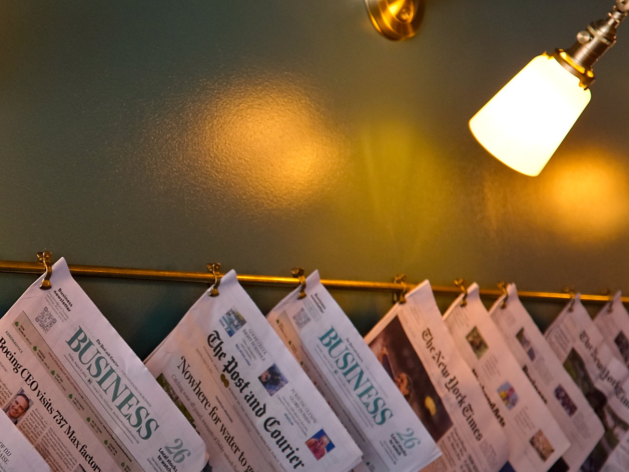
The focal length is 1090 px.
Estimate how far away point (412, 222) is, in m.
1.333
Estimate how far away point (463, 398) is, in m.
1.292
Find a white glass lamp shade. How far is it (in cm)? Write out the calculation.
Position in the image: (530, 115)
Endpoints: (494, 156), (569, 72)
Size in pixels = √((569 - 494)² + (156 - 72)²) = 113 px
True size ≈ 12.5 cm
Depth = focal length × true size / size in pixels = 1090 × 12.5 / 113 = 120.6 cm
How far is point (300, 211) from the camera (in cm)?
122.9
